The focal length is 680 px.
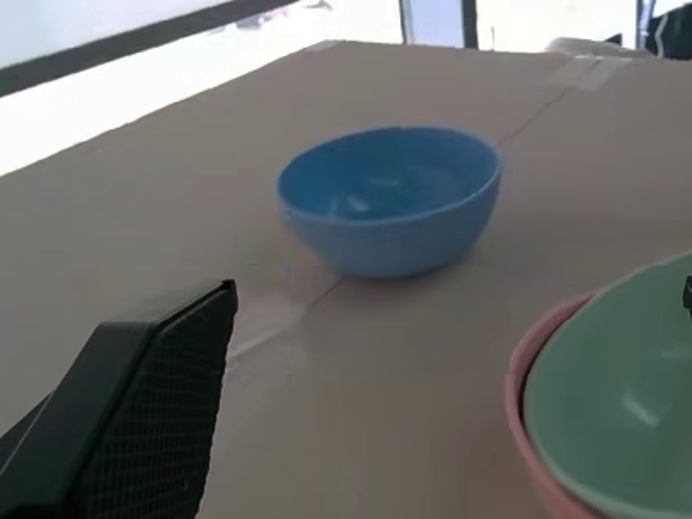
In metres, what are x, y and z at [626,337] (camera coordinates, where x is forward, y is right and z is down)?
(0.255, 0.109, 0.031)

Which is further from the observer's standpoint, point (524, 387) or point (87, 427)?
point (524, 387)

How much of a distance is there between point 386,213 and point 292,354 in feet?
0.476

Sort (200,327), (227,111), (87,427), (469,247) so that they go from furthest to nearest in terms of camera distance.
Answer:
(227,111) > (469,247) > (200,327) > (87,427)

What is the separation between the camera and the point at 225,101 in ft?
2.548

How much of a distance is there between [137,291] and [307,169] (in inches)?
5.32

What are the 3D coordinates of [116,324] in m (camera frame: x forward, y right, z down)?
(0.081, -0.026, 0.007)

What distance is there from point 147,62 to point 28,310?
60.7cm

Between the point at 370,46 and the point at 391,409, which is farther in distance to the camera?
the point at 370,46

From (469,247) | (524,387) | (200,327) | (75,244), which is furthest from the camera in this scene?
(75,244)

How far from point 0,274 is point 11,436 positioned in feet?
1.581

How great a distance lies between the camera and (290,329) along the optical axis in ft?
1.254

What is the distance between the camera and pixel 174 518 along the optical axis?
7.8 centimetres

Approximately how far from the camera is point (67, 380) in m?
0.072

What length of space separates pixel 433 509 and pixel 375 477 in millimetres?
30

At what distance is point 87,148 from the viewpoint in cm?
70.7

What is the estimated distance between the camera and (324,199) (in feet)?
1.505

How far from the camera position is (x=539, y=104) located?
0.630 m

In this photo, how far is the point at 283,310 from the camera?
0.399 metres

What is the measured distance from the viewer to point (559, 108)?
24.15 inches

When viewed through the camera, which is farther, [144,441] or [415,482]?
[415,482]

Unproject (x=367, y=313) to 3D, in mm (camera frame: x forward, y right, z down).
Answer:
(383, 13, 31)

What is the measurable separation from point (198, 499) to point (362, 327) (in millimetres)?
288
